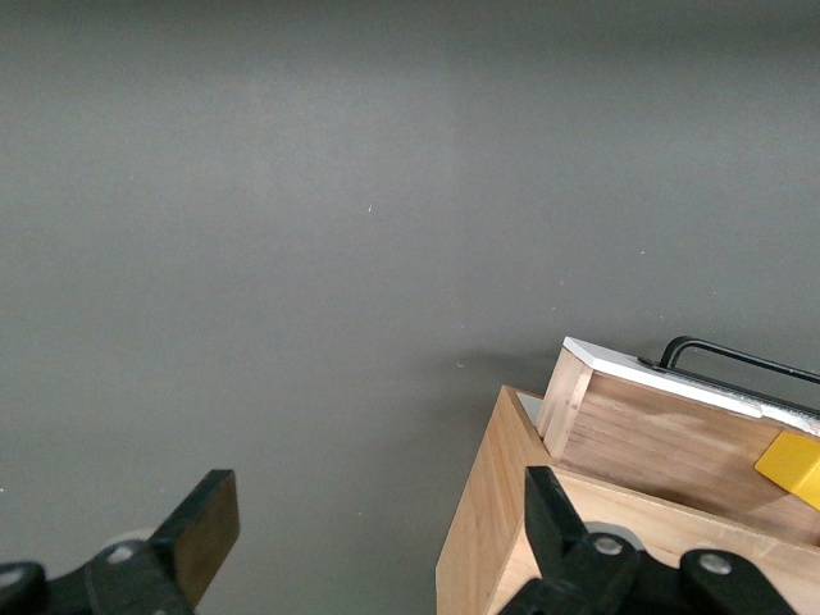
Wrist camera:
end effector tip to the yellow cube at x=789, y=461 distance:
43.7 cm.
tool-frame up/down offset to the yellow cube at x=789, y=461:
Down by 9.1 cm.
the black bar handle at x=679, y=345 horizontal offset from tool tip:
Right by 23.0 cm.
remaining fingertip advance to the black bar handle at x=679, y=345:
24.8 cm.
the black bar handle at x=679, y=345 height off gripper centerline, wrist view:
Up by 1.4 cm.
